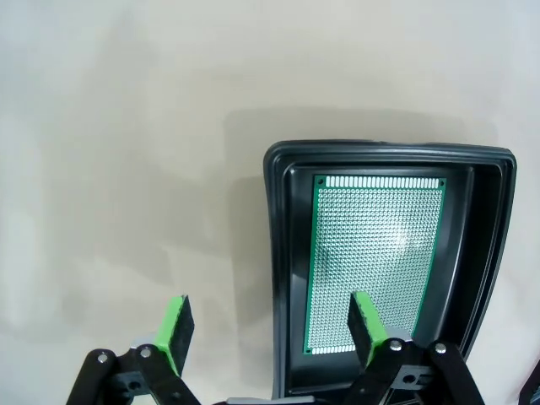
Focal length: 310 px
Would the BCB at pixel (x=375, y=252) be more than 10 cm from the camera in this shot? Answer yes or no.

Yes.

Would the spot at pixel (x=486, y=215) be more than 32 cm from the camera in this shot? Answer yes or no.

No.

Would the spot at pixel (x=491, y=191) be more than 10 cm from the camera in this shot? Answer yes or no.

Yes.

Would the spot at pixel (x=16, y=153) be more than 27 cm from the camera in this shot? Answer yes or no.

No.

Would the spot at pixel (x=109, y=197) be more than 30 cm from the camera in this shot? Answer yes or no.

No.

Would the spot at pixel (x=435, y=137) be more than 10 cm from the camera in this shot? Answer yes or no.

Yes.

Where along the depth axis is the spot at pixel (x=136, y=304), counting from the camera? No need to be exact.

17 cm.

